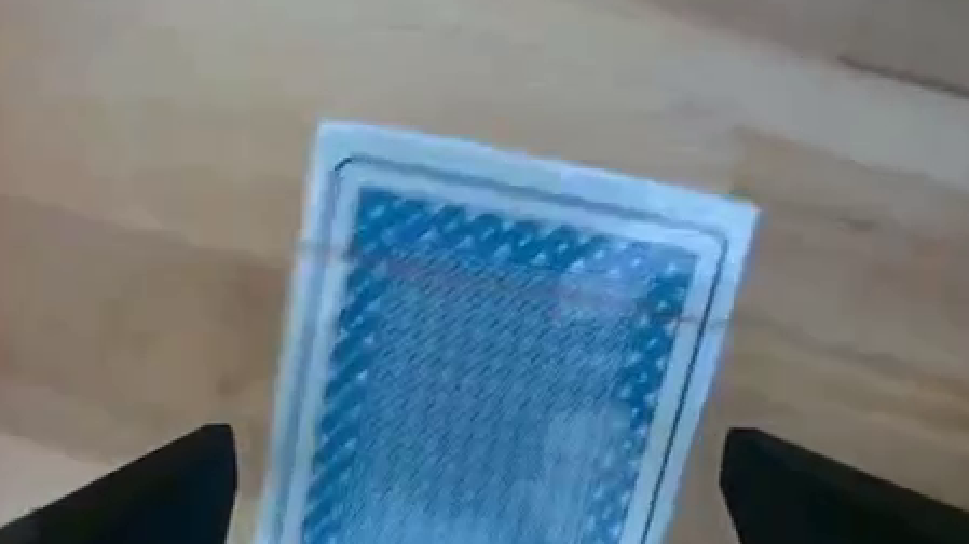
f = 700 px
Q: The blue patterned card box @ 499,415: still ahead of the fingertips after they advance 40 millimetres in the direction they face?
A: No
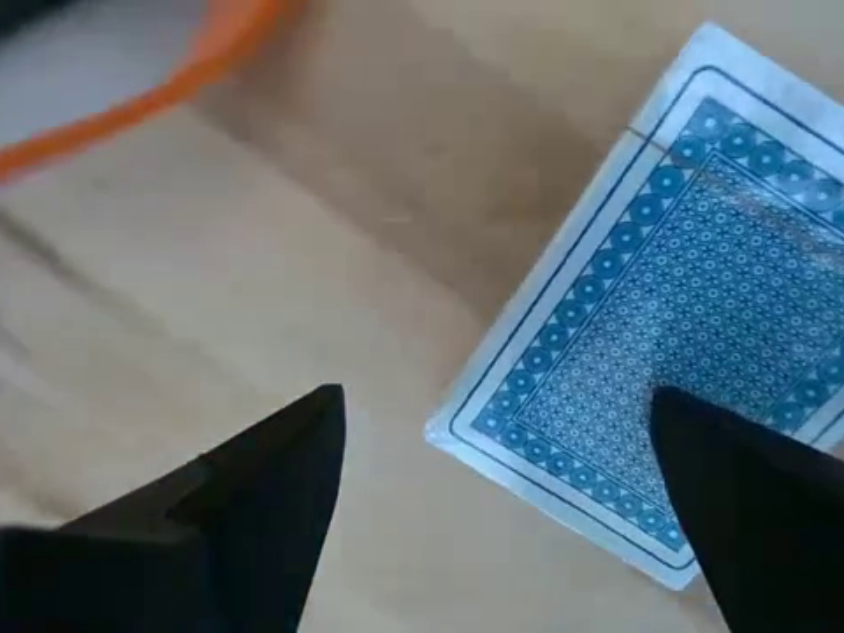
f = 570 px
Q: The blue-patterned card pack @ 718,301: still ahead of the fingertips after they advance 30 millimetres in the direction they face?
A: No
